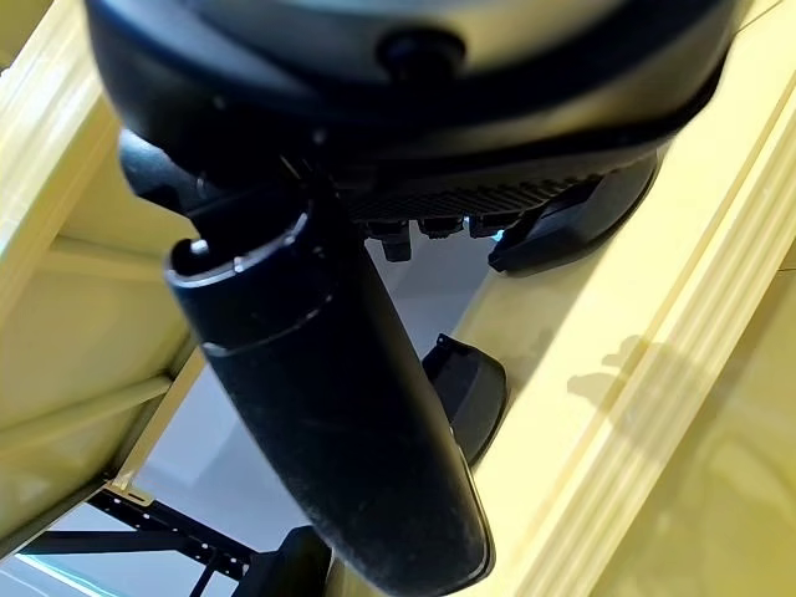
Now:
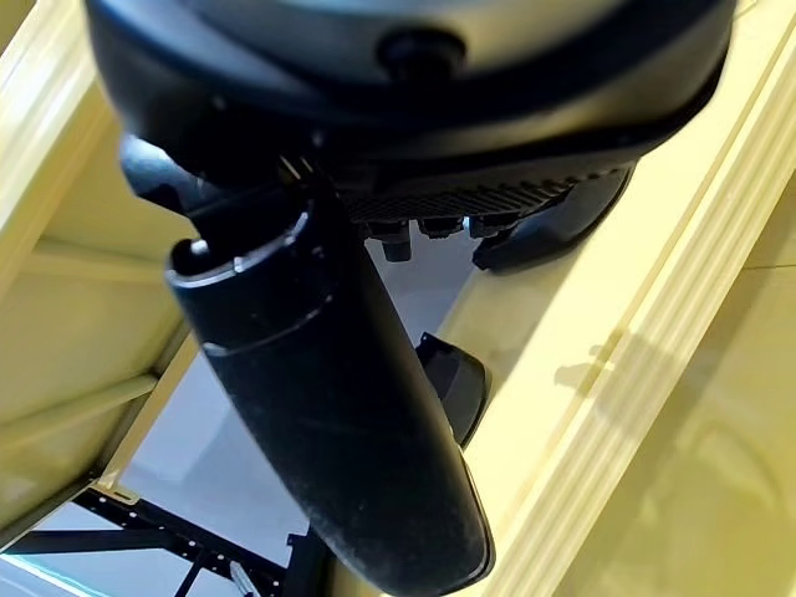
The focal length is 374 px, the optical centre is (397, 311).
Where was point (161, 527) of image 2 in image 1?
[174, 530]
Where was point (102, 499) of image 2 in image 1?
[117, 500]
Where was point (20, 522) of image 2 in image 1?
[35, 523]
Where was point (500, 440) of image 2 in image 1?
[520, 449]
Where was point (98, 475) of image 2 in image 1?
[113, 476]
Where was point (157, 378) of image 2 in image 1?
[171, 380]
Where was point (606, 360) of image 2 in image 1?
[634, 366]
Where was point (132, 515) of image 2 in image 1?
[146, 517]
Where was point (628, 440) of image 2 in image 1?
[658, 451]
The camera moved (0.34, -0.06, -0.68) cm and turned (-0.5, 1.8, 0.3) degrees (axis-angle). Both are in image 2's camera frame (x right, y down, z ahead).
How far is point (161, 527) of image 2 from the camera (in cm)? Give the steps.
Match in image 1: (174, 530)
Lens distortion: small
With the camera's turn undone = (174, 530) rotated by (0.5, -1.8, -0.3) degrees = (160, 531)
Disparity in y = 531 - 527 = 4 px, too small to triangulate
Depth: about 61.9 cm
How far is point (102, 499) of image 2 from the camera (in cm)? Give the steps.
Match in image 1: (117, 500)
Lens distortion: small
With the camera's turn undone = (117, 500) rotated by (0.5, -1.8, -0.3) degrees = (101, 502)
Disparity in y = 502 - 499 = 3 px, too small to triangulate
Depth: about 58.3 cm
